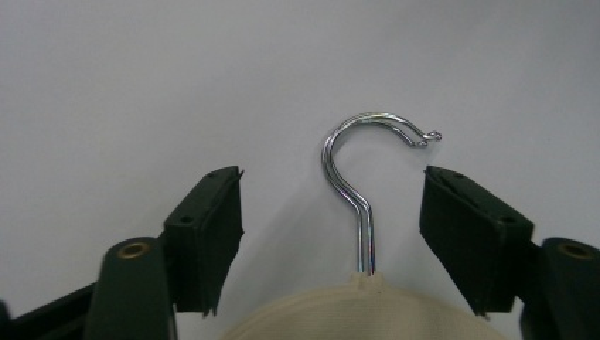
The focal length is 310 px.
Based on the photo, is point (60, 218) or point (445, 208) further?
point (60, 218)

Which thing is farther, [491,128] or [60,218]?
[491,128]

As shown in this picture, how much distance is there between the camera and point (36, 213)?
0.142 meters

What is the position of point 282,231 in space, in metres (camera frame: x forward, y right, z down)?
(0.138, -0.008, 0.027)

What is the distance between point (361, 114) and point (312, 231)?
71 mm

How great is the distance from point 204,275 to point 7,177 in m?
0.151

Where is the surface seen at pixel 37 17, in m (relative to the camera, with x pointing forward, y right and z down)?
(0.206, -0.178, -0.103)

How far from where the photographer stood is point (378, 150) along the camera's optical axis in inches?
6.15

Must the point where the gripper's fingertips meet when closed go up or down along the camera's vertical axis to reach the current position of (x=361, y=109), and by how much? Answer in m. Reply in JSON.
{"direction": "up", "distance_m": 0.041}

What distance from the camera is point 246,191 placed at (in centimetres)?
14.6

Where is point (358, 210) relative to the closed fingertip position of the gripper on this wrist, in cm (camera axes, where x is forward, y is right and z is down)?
(2.8, 1.7, 1.1)

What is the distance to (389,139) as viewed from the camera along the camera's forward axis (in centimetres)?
15.9

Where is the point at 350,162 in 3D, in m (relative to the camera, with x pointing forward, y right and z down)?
(0.154, 0.025, -0.004)

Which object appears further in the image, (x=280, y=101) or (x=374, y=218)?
(x=280, y=101)

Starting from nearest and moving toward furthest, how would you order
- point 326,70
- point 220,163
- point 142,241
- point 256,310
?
point 142,241, point 256,310, point 220,163, point 326,70

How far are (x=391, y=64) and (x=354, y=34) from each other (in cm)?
3.3

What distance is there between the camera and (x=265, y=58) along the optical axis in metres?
0.187

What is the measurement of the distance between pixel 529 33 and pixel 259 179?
7.67 inches

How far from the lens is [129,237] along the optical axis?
13.7cm

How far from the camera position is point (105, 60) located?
18.8 centimetres

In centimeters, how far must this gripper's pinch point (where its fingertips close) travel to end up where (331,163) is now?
4.1

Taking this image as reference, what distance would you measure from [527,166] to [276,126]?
0.418 ft

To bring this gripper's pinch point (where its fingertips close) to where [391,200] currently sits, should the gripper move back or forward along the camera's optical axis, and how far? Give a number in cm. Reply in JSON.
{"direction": "forward", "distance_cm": 3.0}

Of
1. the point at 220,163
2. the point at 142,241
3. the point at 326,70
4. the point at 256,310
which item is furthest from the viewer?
the point at 326,70

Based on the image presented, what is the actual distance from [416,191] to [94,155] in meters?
0.163

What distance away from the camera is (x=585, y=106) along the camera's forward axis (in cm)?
16.7

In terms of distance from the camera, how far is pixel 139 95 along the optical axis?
17.4cm
